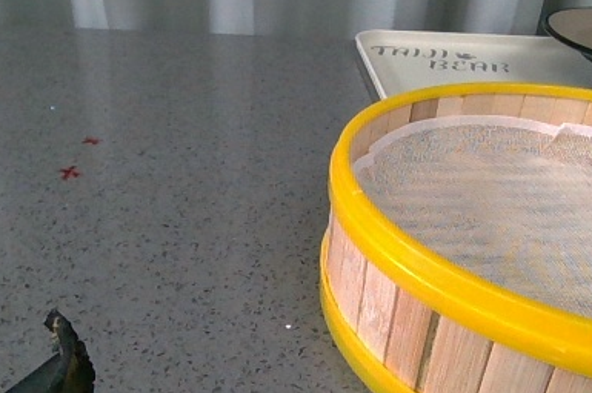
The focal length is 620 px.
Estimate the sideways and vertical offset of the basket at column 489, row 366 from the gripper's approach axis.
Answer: To line the gripper up with the basket at column 489, row 366 in its own frame, it should move 2 in to the right and 2 in down.
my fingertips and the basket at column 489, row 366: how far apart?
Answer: Measured from the fingertips, the basket at column 489, row 366 is 4 in away.
